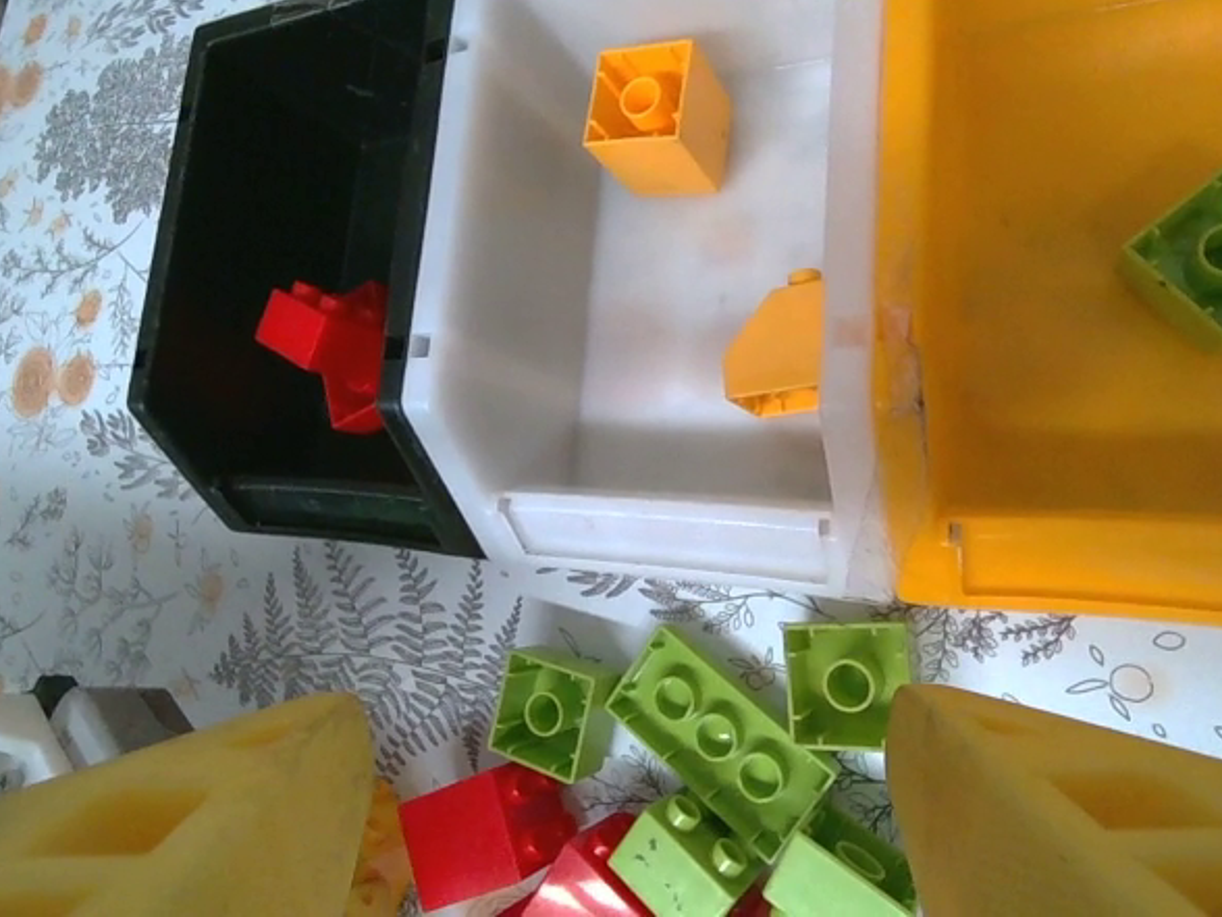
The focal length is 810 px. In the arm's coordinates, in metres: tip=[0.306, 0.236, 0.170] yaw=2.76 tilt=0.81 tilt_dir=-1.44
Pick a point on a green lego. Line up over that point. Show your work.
Green lego: at (676, 699)
Going straight down, the gripper lands at: (862, 662)
Error right in the picture ~ -0.058 m
Error up in the picture ~ -0.011 m
Picture right, in the arm's axes = (cos(yaw), sin(yaw)) = (cos(2.76), sin(2.76)) = (-0.928, 0.372)
Picture up, in the arm's axes = (-sin(yaw), cos(yaw)) = (-0.372, -0.928)
Move = error right * picture right + error up * picture up = -0.058 * (-0.928, 0.372) + (-0.011) * (-0.372, -0.928) = (0.058, -0.011) m
Goal = tip + move = (0.306, 0.236) + (0.058, -0.011) = (0.364, 0.225) m
Distance to move = sqrt(0.058**2 + (-0.011)**2) = 0.059 m
Lined up before moving (within 0.02 m)? 0.059 >= 0.02, so no
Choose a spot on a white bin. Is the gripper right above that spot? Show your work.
White bin: at (582, 304)
Going straight down, the gripper lands at: (862, 662)
Error right in the picture ~ -0.086 m
Error up in the picture ~ 0.118 m
Picture right, in the arm's axes = (cos(yaw), sin(yaw)) = (cos(2.76), sin(2.76)) = (-0.928, 0.372)
Picture up, in the arm's axes = (-sin(yaw), cos(yaw)) = (-0.372, -0.928)
Move = error right * picture right + error up * picture up = -0.086 * (-0.928, 0.372) + 0.118 * (-0.372, -0.928) = (0.036, -0.141) m
Goal = tip + move = (0.306, 0.236) + (0.036, -0.141) = (0.342, 0.095) m
Distance to move = sqrt(0.036**2 + (-0.141)**2) = 0.146 m
Lined up (within 0.02 m)? 0.146 >= 0.02, so no
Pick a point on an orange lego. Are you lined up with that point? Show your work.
Orange lego: at (657, 125)
Going straight down, the gripper lands at: (862, 662)
Error right in the picture ~ -0.042 m
Error up in the picture ~ 0.156 m
Picture right, in the arm's axes = (cos(yaw), sin(yaw)) = (cos(2.76), sin(2.76)) = (-0.928, 0.372)
Picture up, in the arm's axes = (-sin(yaw), cos(yaw)) = (-0.372, -0.928)
Move = error right * picture right + error up * picture up = -0.042 * (-0.928, 0.372) + 0.156 * (-0.372, -0.928) = (-0.019, -0.160) m
Goal = tip + move = (0.306, 0.236) + (-0.019, -0.160) = (0.287, 0.076) m
Distance to move = sqrt((-0.019)**2 + (-0.160)**2) = 0.161 m
Lined up (within 0.02 m)? 0.161 >= 0.02, so no
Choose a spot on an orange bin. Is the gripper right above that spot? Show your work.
Orange bin: at (1081, 460)
Going straight down, the gripper lands at: (862, 662)
Error right in the picture ~ 0.058 m
Error up in the picture ~ 0.049 m
Picture right, in the arm's axes = (cos(yaw), sin(yaw)) = (cos(2.76), sin(2.76)) = (-0.928, 0.372)
Picture up, in the arm's axes = (-sin(yaw), cos(yaw)) = (-0.372, -0.928)
Move = error right * picture right + error up * picture up = 0.058 * (-0.928, 0.372) + 0.049 * (-0.372, -0.928) = (-0.072, -0.024) m
Goal = tip + move = (0.306, 0.236) + (-0.072, -0.024) = (0.234, 0.212) m
Distance to move = sqrt((-0.072)**2 + (-0.024)**2) = 0.076 m
Lined up (within 0.02 m)? 0.076 >= 0.02, so no
